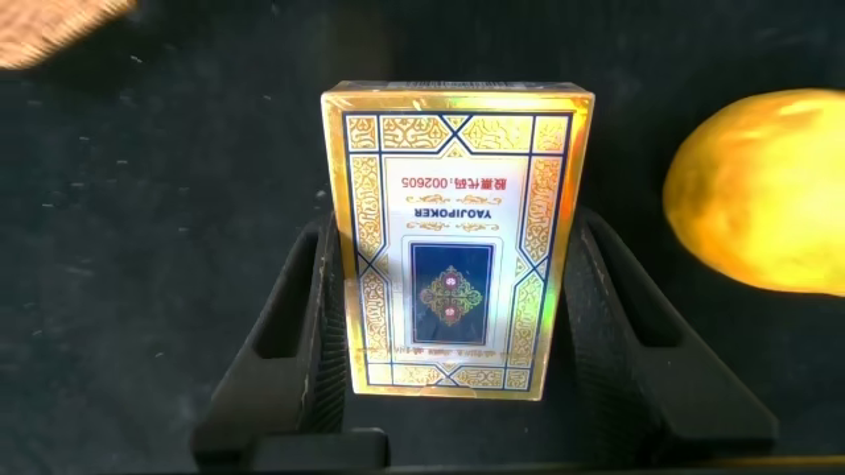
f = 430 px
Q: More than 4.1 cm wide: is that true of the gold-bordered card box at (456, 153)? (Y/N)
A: Y.
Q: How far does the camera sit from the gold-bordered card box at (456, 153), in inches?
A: 3.8 in.
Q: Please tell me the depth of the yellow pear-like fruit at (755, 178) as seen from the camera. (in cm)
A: 13.4 cm.
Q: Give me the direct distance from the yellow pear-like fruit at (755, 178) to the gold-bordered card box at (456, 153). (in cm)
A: 10.6 cm.
